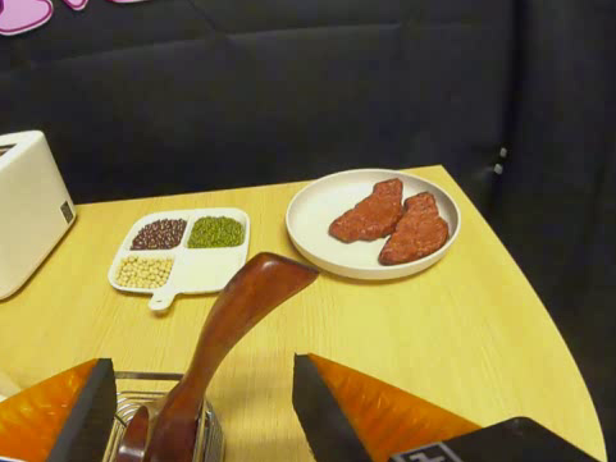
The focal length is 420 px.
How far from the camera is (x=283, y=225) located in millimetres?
484

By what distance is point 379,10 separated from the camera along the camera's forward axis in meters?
0.561

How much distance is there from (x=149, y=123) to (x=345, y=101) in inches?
12.78

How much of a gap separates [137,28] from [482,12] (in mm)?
594

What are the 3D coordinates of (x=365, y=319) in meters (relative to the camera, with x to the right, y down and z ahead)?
(0.053, 0.087, 0.350)

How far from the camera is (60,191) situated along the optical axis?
1.581 feet

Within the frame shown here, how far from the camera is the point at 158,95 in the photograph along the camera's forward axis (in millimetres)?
577

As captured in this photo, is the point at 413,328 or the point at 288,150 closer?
the point at 413,328

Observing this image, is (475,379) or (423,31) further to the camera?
(423,31)

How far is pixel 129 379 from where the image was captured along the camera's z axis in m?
0.303

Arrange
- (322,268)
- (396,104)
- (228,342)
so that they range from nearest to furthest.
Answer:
(228,342) < (322,268) < (396,104)

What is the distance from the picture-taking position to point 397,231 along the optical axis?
1.394ft

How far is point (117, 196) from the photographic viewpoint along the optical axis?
0.670 m

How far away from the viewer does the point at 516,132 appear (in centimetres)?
72.7

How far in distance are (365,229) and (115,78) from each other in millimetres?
456

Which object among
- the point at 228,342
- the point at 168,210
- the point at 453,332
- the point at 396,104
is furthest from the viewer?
the point at 396,104

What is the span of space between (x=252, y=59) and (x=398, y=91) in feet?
0.835

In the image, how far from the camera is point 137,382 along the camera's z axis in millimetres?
304

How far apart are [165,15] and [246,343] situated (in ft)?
1.702

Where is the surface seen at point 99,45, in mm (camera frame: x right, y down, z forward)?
(-306, -321, 506)

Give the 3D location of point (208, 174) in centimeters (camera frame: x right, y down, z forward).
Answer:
(-16.9, -10.8, 67.9)

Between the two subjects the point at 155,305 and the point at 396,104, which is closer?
the point at 155,305

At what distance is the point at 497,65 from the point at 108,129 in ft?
2.355
